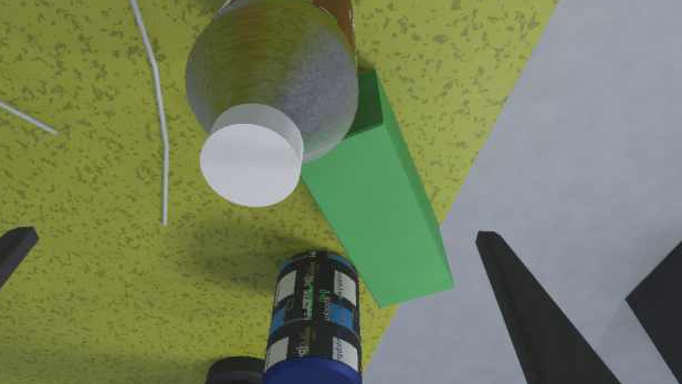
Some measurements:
Which one is less deep in the scene, the bottle near <275, 82> or the can near <315, 325>?
The bottle

For this image, is the block near <380, 204> less than 500 millimeters away from the camera? True or false?
True

What is the distance between the camera and the spot at pixel <652, 280>?
Roughly 1291 millimeters

What's the range from the camera to the spot at pixel <473, 184>?
Roughly 1119 millimeters

Do you think the spot at pixel <587, 93> or the spot at pixel <234, 227> is closer to the camera?
The spot at pixel <234, 227>

the depth at the spot at pixel <591, 163>?
Roughly 1080 millimeters

Guess how far the spot at pixel <259, 60> is from the lens.
Roughly 145 millimeters

